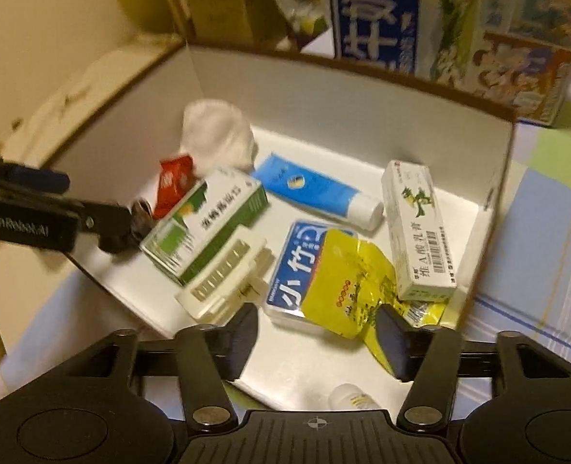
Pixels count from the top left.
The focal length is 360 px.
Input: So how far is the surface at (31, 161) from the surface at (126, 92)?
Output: approximately 990 mm
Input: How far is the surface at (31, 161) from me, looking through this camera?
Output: approximately 1000 mm
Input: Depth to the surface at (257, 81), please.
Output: approximately 345 mm
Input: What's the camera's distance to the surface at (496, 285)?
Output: approximately 265 mm
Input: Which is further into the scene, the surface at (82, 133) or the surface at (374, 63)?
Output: the surface at (374, 63)
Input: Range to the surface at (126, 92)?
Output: approximately 320 mm
